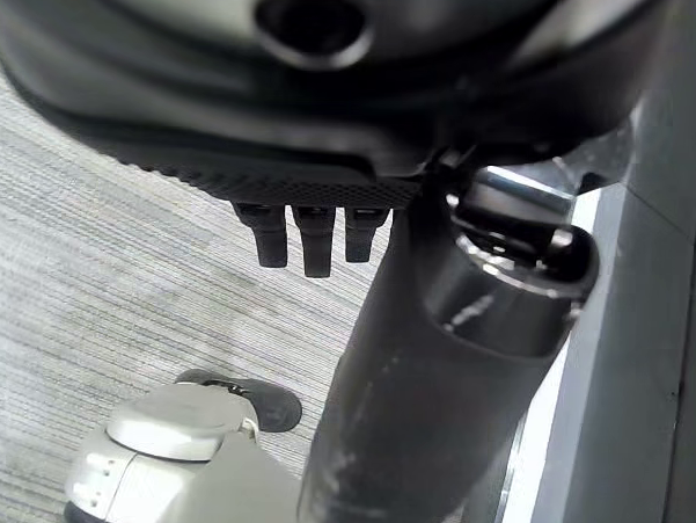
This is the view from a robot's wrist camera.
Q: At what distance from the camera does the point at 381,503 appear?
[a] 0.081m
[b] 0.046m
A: a
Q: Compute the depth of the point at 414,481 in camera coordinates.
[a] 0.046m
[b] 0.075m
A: b
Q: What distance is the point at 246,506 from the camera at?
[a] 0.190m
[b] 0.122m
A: a
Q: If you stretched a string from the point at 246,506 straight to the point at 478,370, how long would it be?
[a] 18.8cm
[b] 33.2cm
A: a
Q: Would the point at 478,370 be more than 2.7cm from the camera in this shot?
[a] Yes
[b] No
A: a
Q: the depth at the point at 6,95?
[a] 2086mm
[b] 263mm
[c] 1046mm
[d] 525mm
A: d
